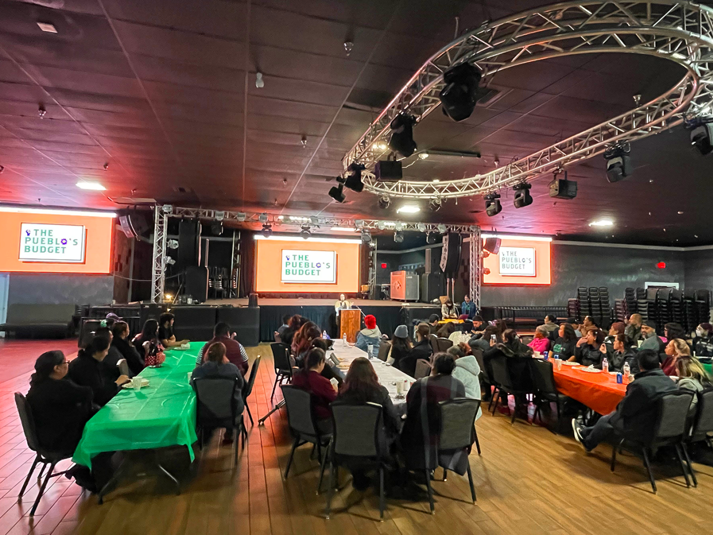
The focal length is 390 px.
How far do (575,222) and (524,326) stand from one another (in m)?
4.82

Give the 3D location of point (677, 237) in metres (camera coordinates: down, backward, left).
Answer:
(-1.13, -14.58, -11.91)

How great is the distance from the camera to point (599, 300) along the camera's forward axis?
15.0 meters

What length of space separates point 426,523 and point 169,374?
2855mm

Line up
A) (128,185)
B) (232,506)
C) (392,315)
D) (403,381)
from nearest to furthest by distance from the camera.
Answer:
(232,506) → (403,381) → (128,185) → (392,315)

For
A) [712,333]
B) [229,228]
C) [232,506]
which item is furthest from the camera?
[229,228]

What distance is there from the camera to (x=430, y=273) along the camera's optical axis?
1516 centimetres

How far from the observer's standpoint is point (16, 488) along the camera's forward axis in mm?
3129

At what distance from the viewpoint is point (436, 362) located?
121 inches

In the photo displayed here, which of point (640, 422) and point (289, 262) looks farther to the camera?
point (289, 262)

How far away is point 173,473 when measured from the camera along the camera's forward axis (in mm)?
3366

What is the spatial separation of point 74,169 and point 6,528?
6.55m

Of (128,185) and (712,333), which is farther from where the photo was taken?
(128,185)

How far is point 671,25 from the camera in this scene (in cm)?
296

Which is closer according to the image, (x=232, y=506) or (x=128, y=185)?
(x=232, y=506)

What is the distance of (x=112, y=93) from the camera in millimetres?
4330

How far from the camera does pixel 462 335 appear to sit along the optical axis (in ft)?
22.1

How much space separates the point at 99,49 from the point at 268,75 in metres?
1.47

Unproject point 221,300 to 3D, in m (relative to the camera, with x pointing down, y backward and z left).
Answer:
(1.15, -13.59, 4.66)

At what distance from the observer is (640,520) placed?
2782mm

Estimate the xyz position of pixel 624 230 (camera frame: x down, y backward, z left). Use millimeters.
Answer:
(-1270, -13579, -9245)

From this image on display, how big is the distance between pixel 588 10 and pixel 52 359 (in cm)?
484

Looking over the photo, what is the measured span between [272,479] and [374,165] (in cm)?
497
